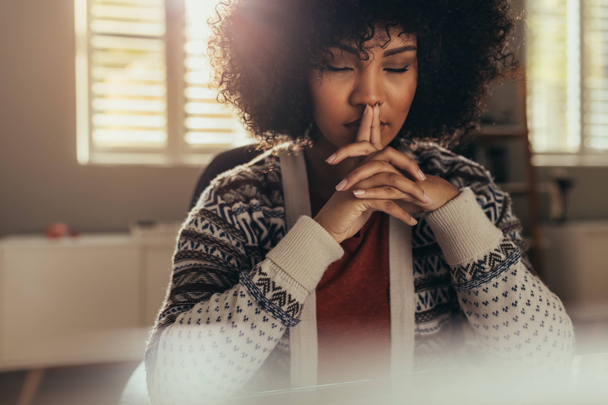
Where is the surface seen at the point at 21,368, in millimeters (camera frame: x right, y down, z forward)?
(-1205, 708, 1975)

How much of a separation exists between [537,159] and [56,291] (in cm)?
301

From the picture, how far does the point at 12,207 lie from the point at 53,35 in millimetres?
888

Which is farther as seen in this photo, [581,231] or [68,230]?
[581,231]

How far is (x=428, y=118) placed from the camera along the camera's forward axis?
94cm

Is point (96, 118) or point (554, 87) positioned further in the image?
point (554, 87)

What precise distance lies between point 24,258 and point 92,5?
1351mm

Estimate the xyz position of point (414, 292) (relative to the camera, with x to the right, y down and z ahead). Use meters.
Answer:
(0.19, 0.15, 0.78)

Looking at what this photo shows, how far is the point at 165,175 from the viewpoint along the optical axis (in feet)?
8.30

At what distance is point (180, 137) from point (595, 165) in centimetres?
281

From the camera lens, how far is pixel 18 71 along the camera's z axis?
2.28 metres

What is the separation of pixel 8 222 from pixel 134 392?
216cm

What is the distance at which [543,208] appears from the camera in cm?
319

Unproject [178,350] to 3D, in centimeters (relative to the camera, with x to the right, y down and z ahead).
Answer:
(-16, 19, 60)

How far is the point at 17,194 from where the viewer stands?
234 centimetres

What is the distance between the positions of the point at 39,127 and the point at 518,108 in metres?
2.85

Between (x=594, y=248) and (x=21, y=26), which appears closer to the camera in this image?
(x=21, y=26)

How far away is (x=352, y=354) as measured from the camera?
771 mm

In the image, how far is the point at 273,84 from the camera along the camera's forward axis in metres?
0.83

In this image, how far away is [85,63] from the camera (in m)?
2.43

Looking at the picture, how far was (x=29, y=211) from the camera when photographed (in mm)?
2357

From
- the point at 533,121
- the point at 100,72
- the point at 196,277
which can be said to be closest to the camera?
the point at 196,277

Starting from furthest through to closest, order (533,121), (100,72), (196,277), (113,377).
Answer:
1. (533,121)
2. (100,72)
3. (113,377)
4. (196,277)
